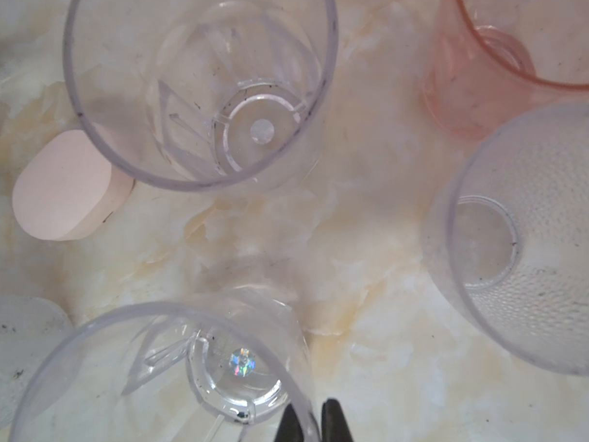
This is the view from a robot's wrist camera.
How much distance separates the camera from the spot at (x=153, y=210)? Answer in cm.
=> 19.4 cm from the camera.
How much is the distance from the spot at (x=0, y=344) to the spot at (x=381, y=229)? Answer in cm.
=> Close to 18.4 cm.
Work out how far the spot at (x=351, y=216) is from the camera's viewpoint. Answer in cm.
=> 17.7 cm or so.
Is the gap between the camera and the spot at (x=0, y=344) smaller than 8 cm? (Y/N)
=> N
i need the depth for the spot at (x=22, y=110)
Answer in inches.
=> Its depth is about 8.3 in.
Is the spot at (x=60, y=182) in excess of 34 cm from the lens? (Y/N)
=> N
